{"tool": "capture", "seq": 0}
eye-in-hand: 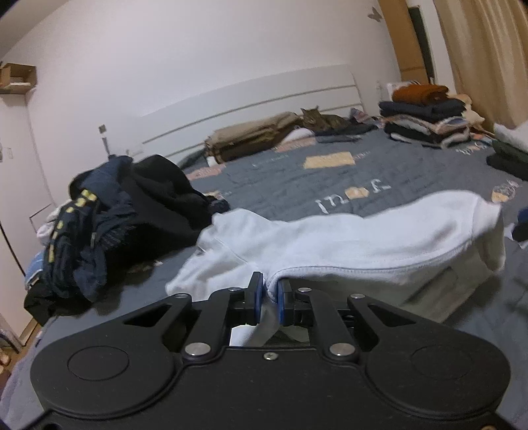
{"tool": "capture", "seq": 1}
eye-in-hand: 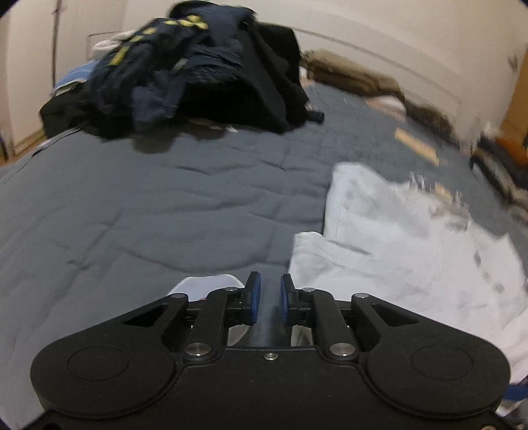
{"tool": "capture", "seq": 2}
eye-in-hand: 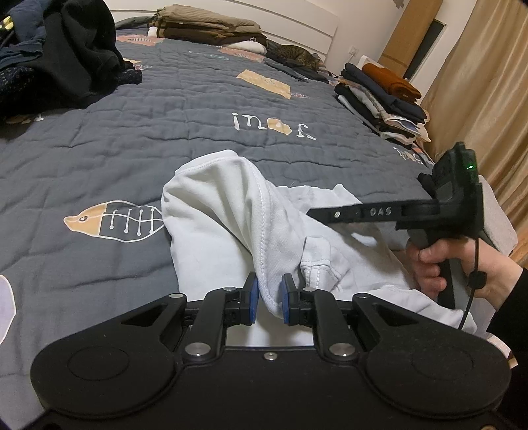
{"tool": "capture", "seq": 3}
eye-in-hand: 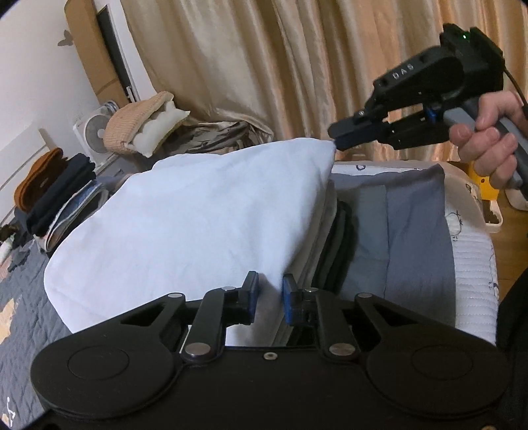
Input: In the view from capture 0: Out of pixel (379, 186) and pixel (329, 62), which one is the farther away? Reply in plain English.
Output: My answer is pixel (329, 62).
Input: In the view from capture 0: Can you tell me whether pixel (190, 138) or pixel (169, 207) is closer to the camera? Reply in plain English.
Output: The closer one is pixel (169, 207).
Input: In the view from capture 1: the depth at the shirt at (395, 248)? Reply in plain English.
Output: The depth is 10.2 in.
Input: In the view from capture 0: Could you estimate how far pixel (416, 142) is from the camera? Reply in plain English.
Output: The camera is 33.9 in from pixel (416, 142).
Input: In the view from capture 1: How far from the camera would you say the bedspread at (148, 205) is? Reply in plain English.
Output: That's 9.5 in.
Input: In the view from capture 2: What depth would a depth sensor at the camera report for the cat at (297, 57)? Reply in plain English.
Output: Roughly 49.0 in from the viewpoint.
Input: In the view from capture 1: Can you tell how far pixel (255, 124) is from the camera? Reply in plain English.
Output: Maybe 17.9 in.
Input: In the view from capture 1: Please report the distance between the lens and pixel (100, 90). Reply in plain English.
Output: It's 10.8 in away.
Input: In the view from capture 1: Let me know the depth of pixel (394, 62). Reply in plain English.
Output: It's 52.0 in away.
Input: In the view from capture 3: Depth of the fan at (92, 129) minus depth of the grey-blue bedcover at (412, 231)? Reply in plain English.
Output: I'd say 35.7 in.
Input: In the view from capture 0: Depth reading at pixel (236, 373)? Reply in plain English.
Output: 2.1 in from the camera.
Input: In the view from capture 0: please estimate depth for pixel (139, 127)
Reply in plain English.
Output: That's 63.1 in.
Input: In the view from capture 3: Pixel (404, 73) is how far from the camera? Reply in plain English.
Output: Estimated at 5.3 in.
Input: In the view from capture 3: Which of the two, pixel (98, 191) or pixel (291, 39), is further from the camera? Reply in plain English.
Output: I'd go with pixel (291, 39).
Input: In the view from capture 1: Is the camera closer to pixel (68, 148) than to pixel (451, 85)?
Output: yes
